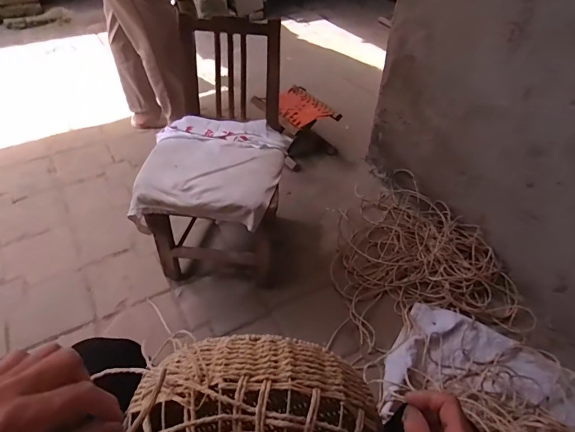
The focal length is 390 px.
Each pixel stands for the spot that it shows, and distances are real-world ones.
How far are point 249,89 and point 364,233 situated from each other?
76.4cm

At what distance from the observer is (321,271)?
1155 millimetres

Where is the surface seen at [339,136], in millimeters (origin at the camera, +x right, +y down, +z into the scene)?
(226, -342, 1704)

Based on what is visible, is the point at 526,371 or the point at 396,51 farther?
the point at 396,51

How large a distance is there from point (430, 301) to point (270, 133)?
0.650 m

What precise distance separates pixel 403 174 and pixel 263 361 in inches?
44.04

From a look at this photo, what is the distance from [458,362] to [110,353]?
839 mm

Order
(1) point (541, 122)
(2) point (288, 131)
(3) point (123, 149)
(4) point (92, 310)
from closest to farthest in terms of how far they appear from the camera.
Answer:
(1) point (541, 122) < (4) point (92, 310) < (2) point (288, 131) < (3) point (123, 149)

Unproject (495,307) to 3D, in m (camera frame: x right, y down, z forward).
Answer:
(0.602, 0.264, 1.138)

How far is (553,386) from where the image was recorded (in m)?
0.948

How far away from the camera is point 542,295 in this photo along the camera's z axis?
3.479 feet

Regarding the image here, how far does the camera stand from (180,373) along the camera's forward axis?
40.9cm

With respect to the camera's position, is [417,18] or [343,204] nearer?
[417,18]

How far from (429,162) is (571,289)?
1.698ft

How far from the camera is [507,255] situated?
3.685 feet

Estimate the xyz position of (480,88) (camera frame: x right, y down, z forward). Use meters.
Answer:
(0.498, -0.329, 1.019)

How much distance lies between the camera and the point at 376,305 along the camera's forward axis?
111.0cm

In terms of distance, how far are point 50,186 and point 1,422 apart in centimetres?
140.8

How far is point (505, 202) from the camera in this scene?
1090 millimetres

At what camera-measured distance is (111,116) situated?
2402 millimetres

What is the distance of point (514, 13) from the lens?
2.878 feet

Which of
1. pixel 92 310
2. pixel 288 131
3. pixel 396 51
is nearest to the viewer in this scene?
pixel 92 310

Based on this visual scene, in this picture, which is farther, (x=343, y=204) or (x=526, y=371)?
(x=343, y=204)
